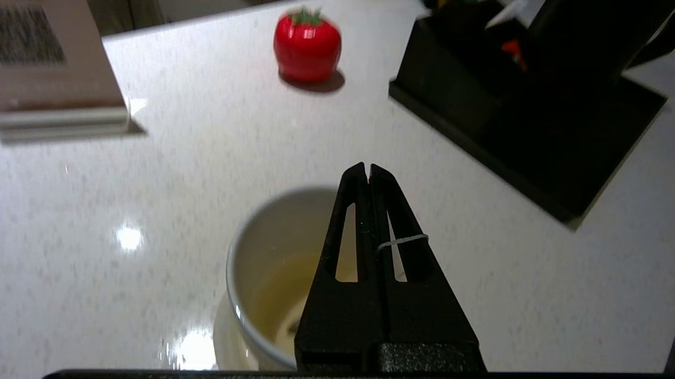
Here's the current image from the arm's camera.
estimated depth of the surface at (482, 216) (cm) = 32.2
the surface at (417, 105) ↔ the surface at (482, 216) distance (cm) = 14.3
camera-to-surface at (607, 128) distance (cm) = 43.5
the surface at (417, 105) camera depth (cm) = 38.4
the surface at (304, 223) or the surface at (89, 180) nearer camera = surface at (304, 223)
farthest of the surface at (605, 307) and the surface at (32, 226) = surface at (605, 307)
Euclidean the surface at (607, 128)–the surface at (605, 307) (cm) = 26.5
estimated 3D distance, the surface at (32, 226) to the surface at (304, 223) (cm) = 20.8
